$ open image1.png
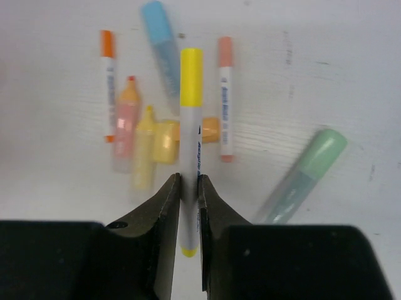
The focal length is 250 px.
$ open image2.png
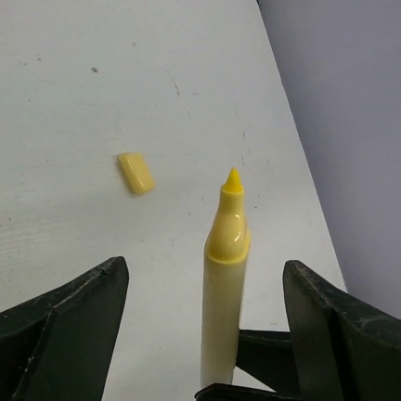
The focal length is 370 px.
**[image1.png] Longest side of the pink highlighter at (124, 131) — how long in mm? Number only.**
102

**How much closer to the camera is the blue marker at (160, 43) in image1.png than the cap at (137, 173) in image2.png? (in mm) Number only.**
116

